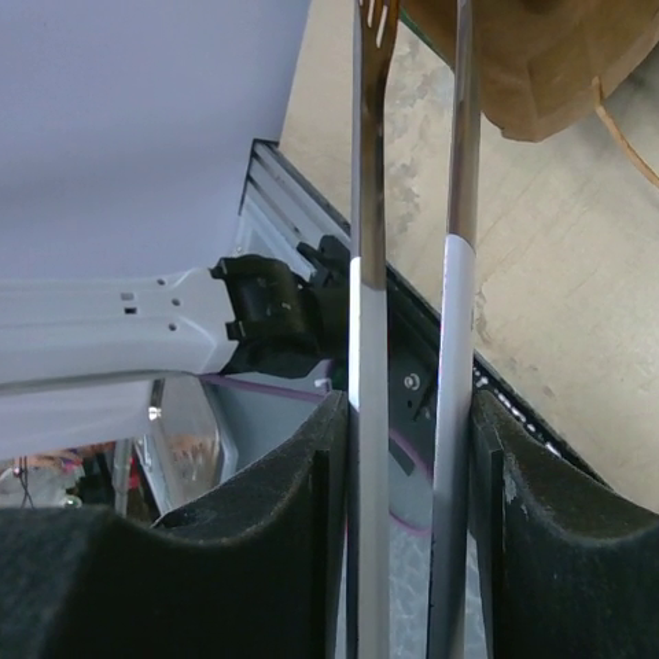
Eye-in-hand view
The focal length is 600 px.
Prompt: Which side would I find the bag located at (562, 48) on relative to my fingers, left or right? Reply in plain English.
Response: I'm going with right.

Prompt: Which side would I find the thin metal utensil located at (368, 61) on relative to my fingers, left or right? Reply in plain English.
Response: I'm going with left.

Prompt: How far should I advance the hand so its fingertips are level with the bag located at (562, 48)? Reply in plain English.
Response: 242 millimeters ahead.

